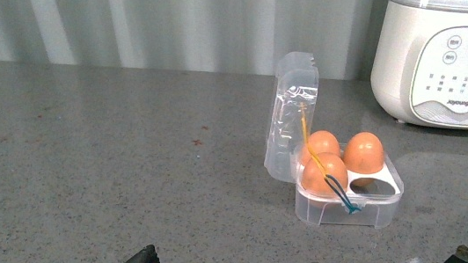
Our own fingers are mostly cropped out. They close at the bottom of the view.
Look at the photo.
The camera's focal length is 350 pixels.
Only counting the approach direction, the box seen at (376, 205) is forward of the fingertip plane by 19 centimetres.
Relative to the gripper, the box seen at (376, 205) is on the right.
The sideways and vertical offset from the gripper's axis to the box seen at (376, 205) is 9 centimetres to the right and 10 centimetres down.
